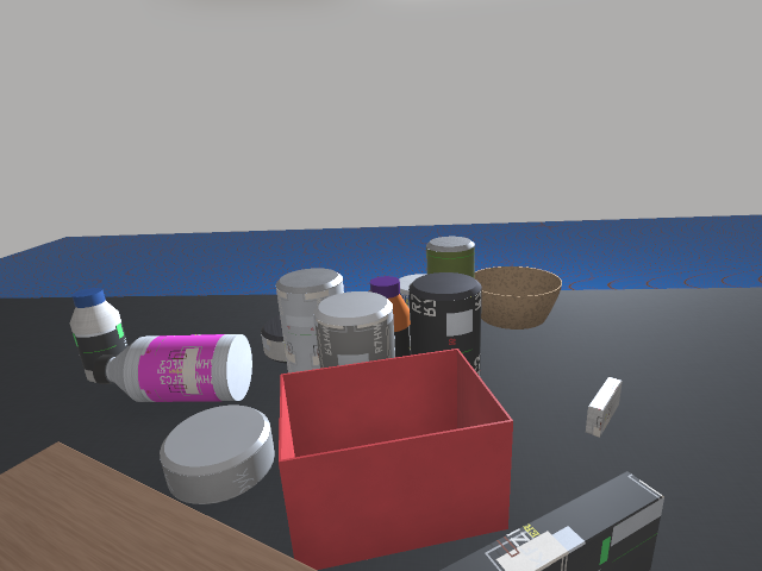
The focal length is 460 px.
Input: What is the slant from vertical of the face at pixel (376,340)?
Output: about 0°
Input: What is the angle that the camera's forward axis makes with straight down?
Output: about 70°
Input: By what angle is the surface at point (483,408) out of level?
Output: about 90°
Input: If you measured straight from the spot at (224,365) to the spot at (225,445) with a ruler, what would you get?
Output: about 4 inches
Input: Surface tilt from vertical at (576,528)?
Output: about 90°
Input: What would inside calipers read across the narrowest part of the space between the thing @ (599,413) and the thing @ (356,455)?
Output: about 4 inches
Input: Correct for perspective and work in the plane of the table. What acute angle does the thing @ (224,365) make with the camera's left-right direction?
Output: about 4°
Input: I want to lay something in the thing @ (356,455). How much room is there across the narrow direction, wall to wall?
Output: about 4 inches
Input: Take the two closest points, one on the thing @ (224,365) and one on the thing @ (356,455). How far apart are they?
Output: about 4 inches
